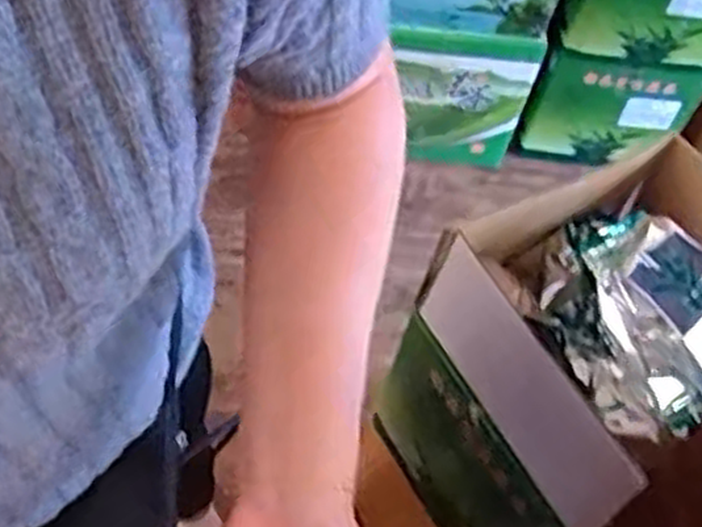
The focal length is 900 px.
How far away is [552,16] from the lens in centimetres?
153.8

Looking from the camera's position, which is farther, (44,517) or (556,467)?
(556,467)

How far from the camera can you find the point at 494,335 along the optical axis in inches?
31.39

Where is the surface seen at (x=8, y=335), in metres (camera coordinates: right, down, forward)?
(-0.104, 0.022, 0.266)

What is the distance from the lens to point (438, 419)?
995 millimetres

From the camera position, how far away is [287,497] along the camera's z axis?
397 millimetres

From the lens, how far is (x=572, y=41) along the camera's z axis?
1.578 meters

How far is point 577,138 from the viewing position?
1.731m

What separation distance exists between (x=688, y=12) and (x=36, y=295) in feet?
4.746

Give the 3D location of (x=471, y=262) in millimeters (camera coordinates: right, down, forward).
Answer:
(104, 0, 795)

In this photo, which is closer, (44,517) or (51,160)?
(51,160)

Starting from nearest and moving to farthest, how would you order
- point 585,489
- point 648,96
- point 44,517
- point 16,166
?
point 16,166 < point 44,517 < point 585,489 < point 648,96

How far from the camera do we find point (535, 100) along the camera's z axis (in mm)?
1691

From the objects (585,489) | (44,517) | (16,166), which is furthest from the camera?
(585,489)

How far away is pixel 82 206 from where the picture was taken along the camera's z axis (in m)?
0.258

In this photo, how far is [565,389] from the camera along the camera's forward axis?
0.740 m

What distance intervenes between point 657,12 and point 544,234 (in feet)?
2.451

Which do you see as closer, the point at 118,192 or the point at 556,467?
the point at 118,192

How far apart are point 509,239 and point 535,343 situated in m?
0.206

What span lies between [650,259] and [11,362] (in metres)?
0.634

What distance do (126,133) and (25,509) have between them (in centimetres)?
25.8

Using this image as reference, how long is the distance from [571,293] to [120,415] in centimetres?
53.8

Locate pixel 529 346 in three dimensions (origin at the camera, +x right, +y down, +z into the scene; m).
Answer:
(0.148, 0.070, 0.764)
